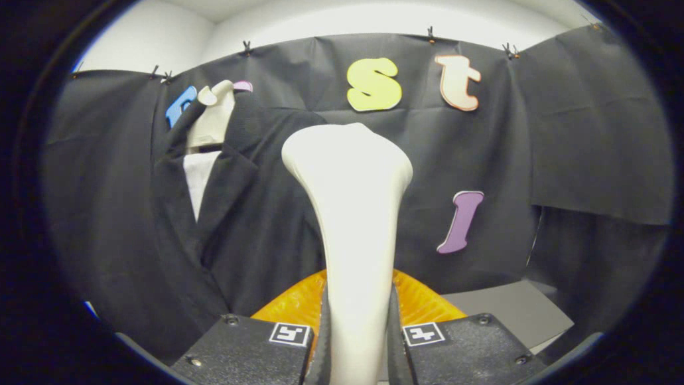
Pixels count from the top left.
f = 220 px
[request] Straight-line distance, the black suit jacket at (223, 228) to the spot at pixel (219, 230)?
[reply] 0.009 m
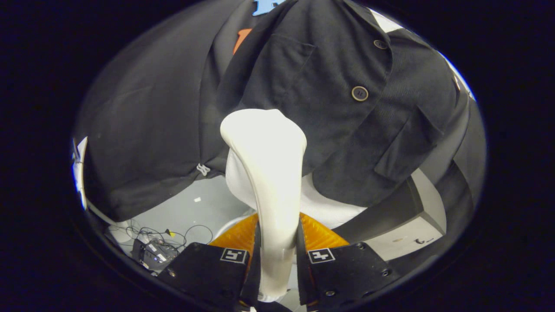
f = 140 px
[request] Straight-line distance, the spot at pixel (260, 186) to the spot at pixel (222, 182)?
[reply] 1.183 m
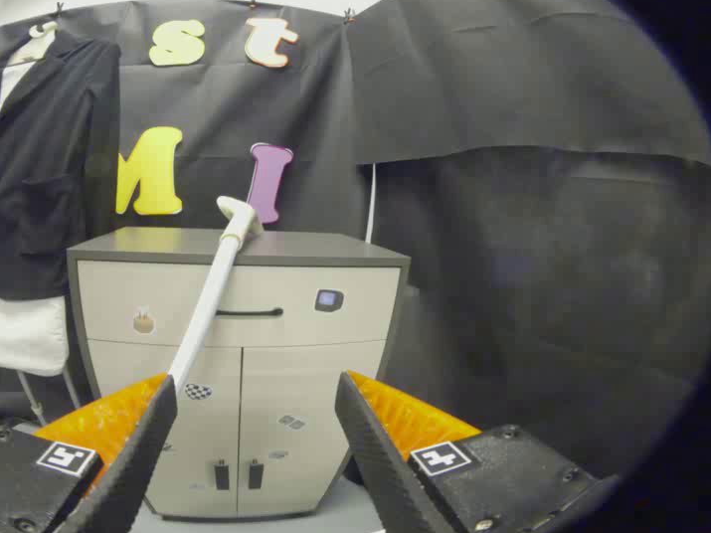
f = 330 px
[request] Straight-line distance, the spot at pixel (467, 445) to the spot at pixel (360, 207)?
[reply] 1.064 m
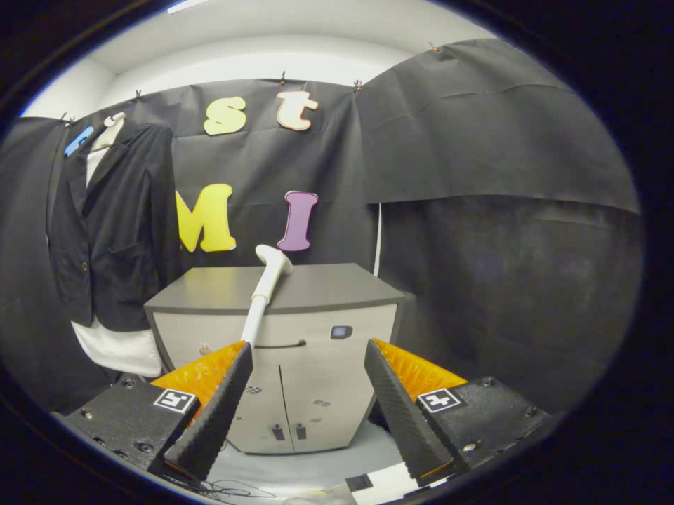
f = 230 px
[request] Straight-line distance, the white garment steamer at (264, 291) to the grey cabinet at (278, 337)?
[reply] 0.113 m
